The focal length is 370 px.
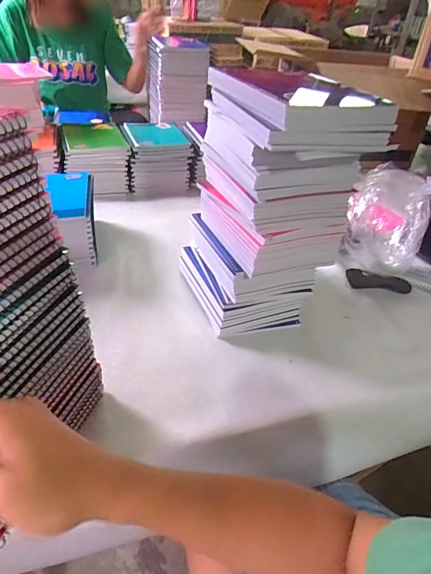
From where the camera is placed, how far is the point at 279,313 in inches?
24.42

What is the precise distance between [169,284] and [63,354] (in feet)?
1.078

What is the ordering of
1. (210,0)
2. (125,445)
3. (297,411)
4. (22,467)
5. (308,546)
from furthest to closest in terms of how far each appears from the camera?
(210,0)
(297,411)
(125,445)
(308,546)
(22,467)

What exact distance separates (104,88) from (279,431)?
1.422 meters

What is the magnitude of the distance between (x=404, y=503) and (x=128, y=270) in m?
1.376

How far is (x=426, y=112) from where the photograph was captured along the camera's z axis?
3.544 feet

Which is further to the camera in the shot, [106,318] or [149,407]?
[106,318]

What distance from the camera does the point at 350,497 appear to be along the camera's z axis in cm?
53.5

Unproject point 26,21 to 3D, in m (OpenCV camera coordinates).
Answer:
(-0.626, -0.880, 1.232)

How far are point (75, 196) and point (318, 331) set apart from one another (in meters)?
0.506

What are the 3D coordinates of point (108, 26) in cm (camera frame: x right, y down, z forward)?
(-37.8, -92.6, 132.0)

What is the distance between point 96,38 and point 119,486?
153.4 centimetres

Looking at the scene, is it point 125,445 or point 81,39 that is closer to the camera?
point 125,445

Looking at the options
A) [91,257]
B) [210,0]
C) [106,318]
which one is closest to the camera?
[106,318]

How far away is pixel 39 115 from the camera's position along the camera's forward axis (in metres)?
0.912

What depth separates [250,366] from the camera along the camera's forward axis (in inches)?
21.77

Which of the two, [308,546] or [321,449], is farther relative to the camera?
[321,449]

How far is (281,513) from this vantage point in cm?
26.7

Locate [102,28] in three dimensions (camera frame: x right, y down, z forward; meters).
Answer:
(-0.400, -0.917, 1.320)

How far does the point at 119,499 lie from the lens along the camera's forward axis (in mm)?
224

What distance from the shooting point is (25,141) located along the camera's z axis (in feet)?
0.872

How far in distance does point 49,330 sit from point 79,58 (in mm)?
1338

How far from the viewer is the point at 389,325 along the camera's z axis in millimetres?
650
